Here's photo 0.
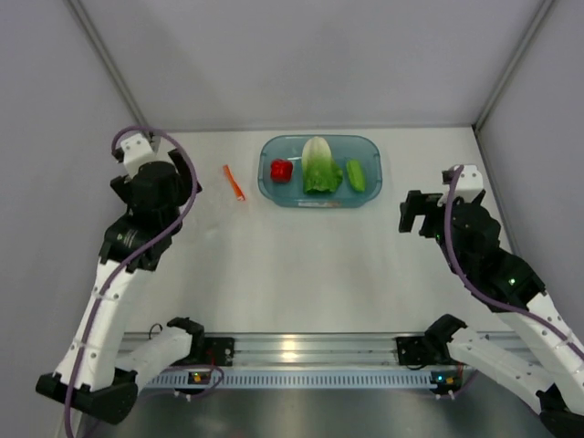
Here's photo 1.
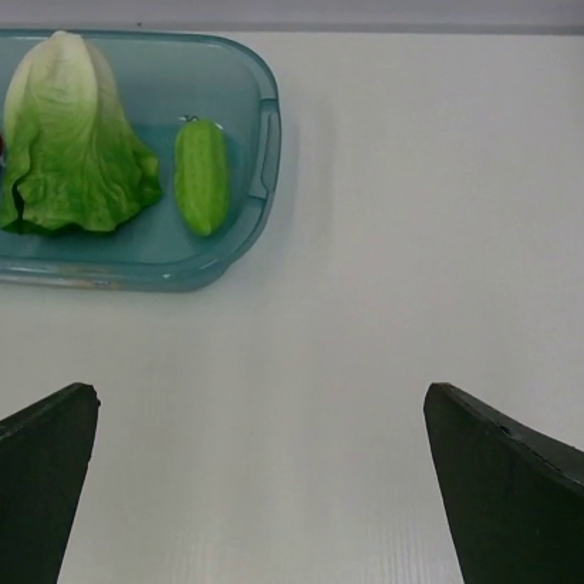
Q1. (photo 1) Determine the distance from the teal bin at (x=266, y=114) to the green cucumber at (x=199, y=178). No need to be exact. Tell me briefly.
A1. roughly 3 in

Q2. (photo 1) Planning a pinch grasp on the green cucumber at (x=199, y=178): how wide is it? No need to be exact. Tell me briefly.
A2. Just about 2 in.

